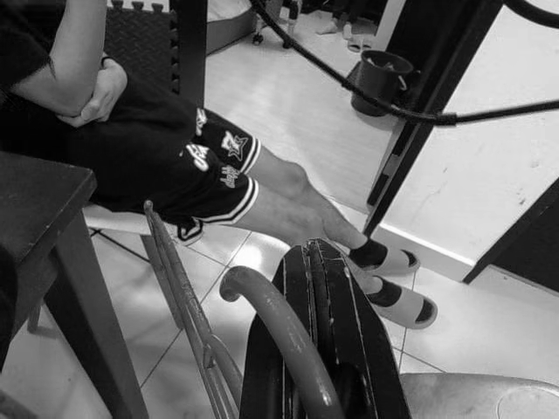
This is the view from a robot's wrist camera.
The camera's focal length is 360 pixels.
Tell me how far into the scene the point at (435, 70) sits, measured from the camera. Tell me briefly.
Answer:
Roughly 102.6 centimeters.
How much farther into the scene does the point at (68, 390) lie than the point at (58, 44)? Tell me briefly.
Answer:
Just about 36.1 centimeters.
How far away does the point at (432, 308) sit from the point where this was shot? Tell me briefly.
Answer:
The depth is 107.6 centimeters.
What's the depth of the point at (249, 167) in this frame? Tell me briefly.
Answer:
79.5 centimeters from the camera.
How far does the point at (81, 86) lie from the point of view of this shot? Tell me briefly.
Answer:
Maybe 49.6 centimeters.
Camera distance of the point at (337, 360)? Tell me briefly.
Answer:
That's 6.3 centimeters.
